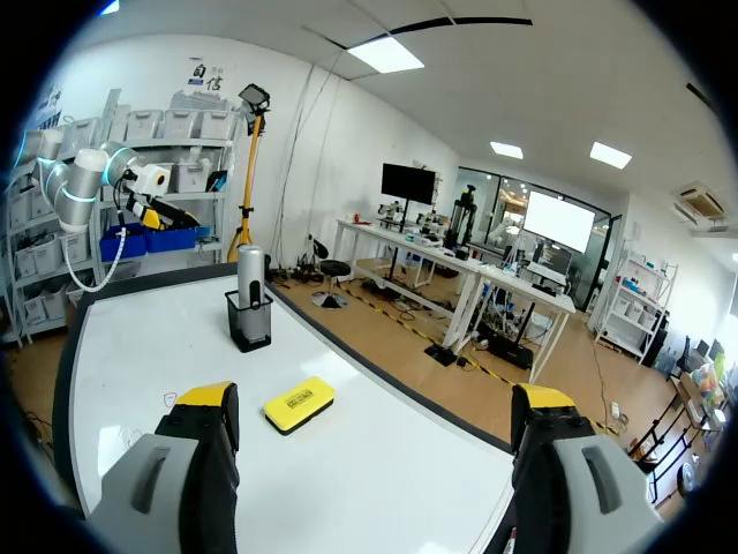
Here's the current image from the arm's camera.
- How far from the surface at 456,446 is the eraser seen at 298,404?
- Estimated: 0.25 meters.
- closer to camera: the surface at 524,414 or the eraser seen at 298,404?
- I'd say the surface at 524,414.
- I want to know how far the surface at 291,139 is from the camera.
- Close to 2.22 meters.
- is the surface at 519,311 behind the surface at 256,167 depth-wise
- Yes.
- Who's closer to the camera, the surface at 456,446 or the surface at 196,158?
- That would be the surface at 456,446.
